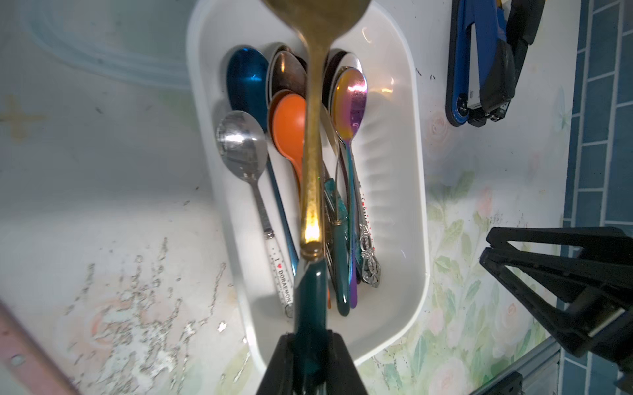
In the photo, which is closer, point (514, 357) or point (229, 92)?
point (229, 92)

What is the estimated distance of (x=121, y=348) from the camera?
159 mm

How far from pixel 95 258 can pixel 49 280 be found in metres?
0.025

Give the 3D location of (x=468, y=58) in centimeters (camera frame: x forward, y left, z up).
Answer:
(27.4, -19.6, 17.5)

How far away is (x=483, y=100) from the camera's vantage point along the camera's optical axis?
253 millimetres

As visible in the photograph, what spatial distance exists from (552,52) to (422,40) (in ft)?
1.161

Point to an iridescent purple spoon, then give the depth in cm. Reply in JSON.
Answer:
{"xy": [351, 99], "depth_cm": 18.8}

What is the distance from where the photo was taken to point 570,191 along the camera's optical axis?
0.498 m

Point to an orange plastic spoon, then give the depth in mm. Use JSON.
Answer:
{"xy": [289, 126], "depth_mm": 169}

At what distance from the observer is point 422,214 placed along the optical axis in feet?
0.640

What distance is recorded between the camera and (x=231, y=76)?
0.157 meters

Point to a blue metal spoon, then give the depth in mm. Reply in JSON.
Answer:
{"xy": [247, 75], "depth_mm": 157}

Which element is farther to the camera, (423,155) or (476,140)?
(476,140)

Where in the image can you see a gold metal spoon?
(312, 164)

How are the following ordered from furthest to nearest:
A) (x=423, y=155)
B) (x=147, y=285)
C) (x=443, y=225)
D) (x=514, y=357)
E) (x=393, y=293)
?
1. (x=514, y=357)
2. (x=443, y=225)
3. (x=423, y=155)
4. (x=393, y=293)
5. (x=147, y=285)

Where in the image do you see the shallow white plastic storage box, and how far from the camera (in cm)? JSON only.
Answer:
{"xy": [404, 192], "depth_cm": 20.5}

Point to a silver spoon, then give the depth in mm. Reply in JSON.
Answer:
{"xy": [241, 146], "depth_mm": 157}

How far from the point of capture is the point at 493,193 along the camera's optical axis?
1.169 ft

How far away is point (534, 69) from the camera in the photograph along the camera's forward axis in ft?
1.259

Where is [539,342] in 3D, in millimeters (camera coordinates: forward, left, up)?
(490, -508, -276)

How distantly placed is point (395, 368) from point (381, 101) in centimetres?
30.0

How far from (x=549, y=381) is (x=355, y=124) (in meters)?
0.768

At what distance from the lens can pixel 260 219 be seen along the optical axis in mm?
193
